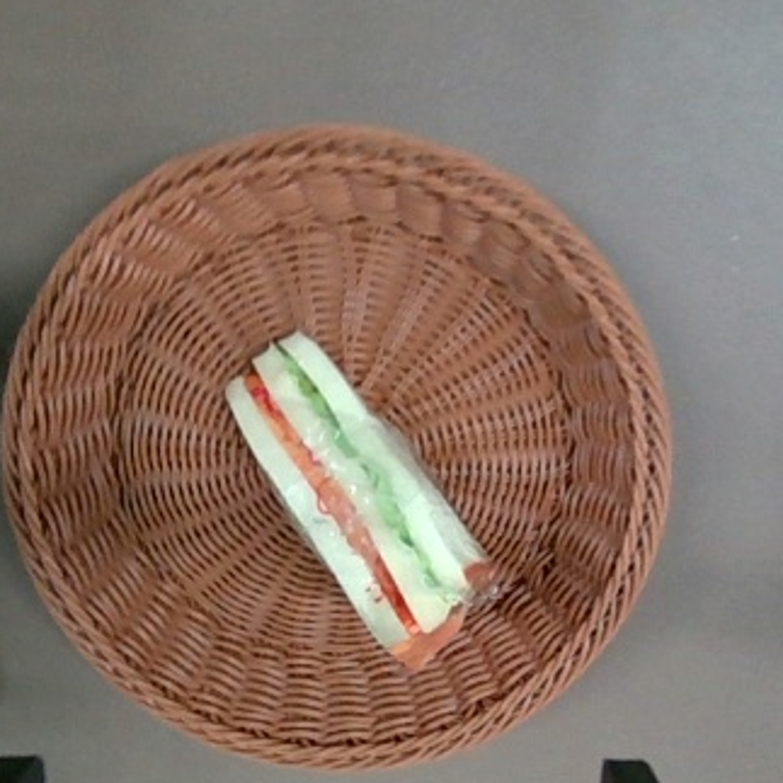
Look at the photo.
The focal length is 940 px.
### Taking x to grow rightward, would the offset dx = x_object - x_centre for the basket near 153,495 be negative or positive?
negative

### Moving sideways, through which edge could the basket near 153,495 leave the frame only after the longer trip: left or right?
right

